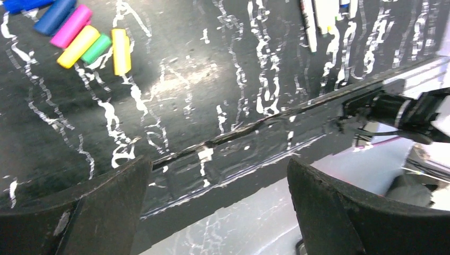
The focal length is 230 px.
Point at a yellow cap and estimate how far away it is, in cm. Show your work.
Position in the image: (88, 35)
Edge pixels: (61, 65), (95, 28)
Apparent size = sqrt((95 - 61)^2 + (65 - 28)^2) = 50 px
Actual size ≈ 4.4 cm
Distance from the camera = focal length * actual size / apparent size = 230 * 4.4 / 50 = 20.2 cm
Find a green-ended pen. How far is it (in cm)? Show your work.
Position in the image: (102, 43)
Edge pixels: (85, 62), (108, 37)
Apparent size = sqrt((108 - 85)^2 + (62 - 37)^2) = 34 px
Actual size ≈ 3.1 cm
Distance from the camera = focal length * actual size / apparent size = 230 * 3.1 / 34 = 21.0 cm
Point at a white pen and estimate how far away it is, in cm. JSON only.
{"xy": [308, 15], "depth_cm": 31.5}
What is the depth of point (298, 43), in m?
0.331
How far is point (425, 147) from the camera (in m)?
0.675
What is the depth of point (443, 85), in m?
0.604
